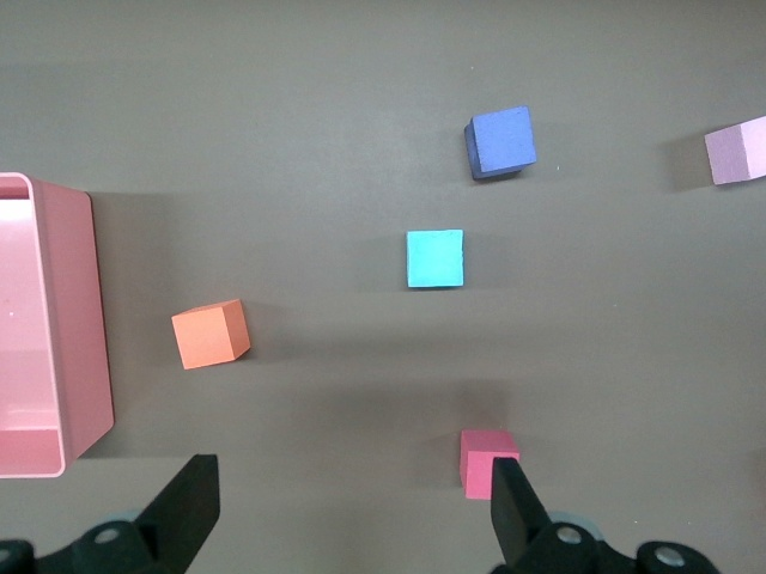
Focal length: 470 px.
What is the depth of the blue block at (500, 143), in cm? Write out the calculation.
True span ≈ 6.4 cm
Edge pixels: (494, 113), (506, 174)
Span in pixels = √((506 - 494)² + (174 - 113)²) = 62 px
Depth = focal length · true span / span in pixels = 470 · 6.4 / 62 = 48.5 cm
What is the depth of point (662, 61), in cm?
52.6
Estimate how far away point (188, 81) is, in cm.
54.1
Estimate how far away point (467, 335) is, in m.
0.57
